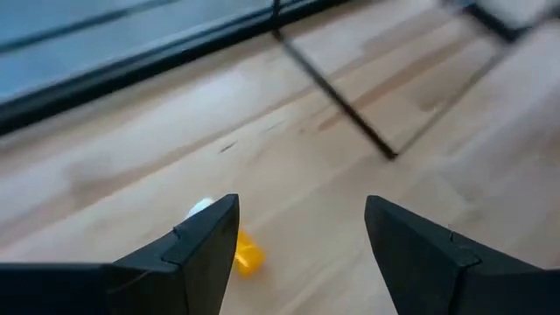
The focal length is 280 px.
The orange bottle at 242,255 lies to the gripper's left.
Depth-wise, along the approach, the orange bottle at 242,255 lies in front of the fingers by 2.9in.
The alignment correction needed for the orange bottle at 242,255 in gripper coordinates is 1.5in left and 3.1in down.
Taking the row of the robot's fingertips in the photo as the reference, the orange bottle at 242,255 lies below it.
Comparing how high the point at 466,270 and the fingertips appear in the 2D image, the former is lower.
